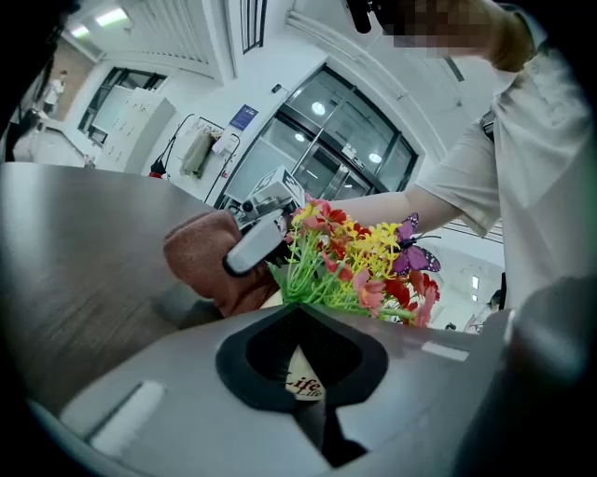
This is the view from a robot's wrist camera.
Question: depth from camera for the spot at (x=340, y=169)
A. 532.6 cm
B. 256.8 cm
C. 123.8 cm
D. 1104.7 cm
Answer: B

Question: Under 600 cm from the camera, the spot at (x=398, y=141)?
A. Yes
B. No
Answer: A

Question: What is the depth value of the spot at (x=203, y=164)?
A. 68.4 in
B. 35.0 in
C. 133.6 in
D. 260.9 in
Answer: A

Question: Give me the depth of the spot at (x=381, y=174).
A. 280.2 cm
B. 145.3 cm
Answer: A

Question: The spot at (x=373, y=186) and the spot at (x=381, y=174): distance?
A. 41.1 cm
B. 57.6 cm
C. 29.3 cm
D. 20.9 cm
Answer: A

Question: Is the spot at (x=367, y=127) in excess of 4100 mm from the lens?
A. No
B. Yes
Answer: A

